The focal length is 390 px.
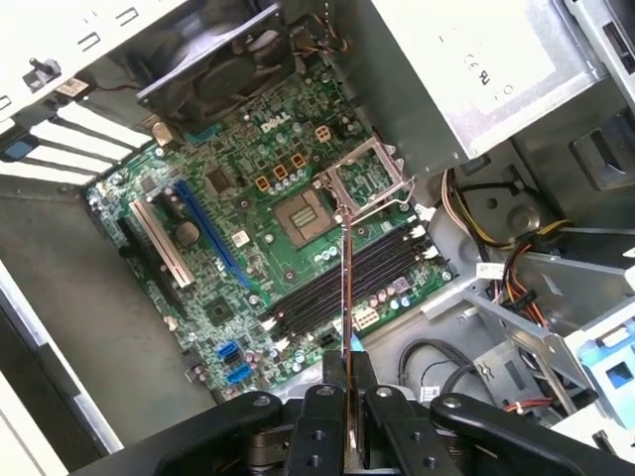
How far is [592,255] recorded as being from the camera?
0.242 m

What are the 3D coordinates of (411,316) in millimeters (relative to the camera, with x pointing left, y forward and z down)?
(-87, 365, 70)

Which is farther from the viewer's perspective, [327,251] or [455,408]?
[327,251]

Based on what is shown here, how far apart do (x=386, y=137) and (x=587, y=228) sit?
0.544ft

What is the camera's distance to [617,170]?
0.661 ft

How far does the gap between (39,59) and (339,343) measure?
11.42 inches

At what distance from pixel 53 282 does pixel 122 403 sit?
94 mm

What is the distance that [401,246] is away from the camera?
0.341 meters

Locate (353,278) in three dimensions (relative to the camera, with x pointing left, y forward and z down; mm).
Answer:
(-31, 343, 31)

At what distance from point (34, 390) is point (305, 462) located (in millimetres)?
189

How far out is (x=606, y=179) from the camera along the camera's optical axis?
20.1cm

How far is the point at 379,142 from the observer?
31.9 cm

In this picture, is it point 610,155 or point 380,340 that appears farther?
point 380,340

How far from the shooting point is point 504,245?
0.331 m

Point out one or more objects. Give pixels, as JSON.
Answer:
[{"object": "ram", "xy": [346, 288]}]

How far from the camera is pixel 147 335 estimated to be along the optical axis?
1.070 ft

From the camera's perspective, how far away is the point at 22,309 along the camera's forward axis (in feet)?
0.655

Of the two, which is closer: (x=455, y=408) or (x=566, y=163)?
(x=455, y=408)
